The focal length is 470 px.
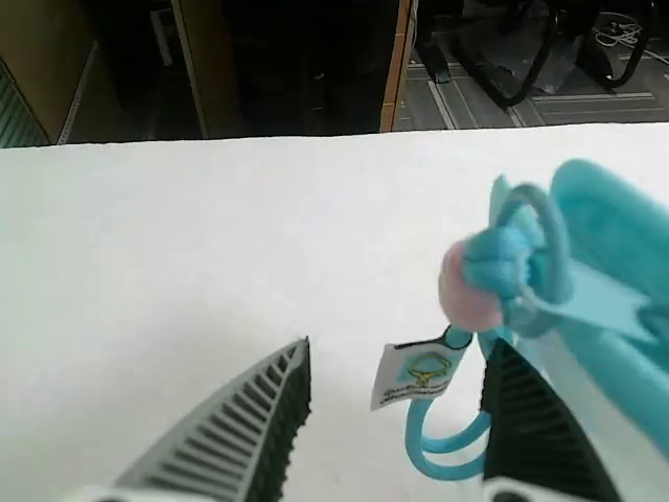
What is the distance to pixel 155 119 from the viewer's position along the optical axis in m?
1.666

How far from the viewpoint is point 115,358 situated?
0.274 m

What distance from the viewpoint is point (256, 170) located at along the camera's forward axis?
380 mm

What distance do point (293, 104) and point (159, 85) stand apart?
2.731 feet

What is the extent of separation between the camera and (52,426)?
0.815 ft

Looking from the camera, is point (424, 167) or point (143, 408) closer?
point (143, 408)

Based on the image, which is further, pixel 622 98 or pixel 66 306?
pixel 622 98

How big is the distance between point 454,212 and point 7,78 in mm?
1106

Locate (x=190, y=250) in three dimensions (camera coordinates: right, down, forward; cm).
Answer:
(-10.0, 0.0, 32.5)

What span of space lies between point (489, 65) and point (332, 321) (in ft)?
6.096

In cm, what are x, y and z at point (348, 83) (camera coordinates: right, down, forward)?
(3.0, -40.8, 115.1)

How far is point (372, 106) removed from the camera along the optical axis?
1213 millimetres

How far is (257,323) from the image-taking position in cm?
29.2

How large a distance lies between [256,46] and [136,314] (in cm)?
95.0

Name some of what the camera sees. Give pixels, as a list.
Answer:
- white tag [413,378]
- pink charm [468,291]

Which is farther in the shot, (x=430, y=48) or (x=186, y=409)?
(x=430, y=48)

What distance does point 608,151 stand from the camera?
41.7cm

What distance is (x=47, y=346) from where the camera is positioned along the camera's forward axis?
0.277m
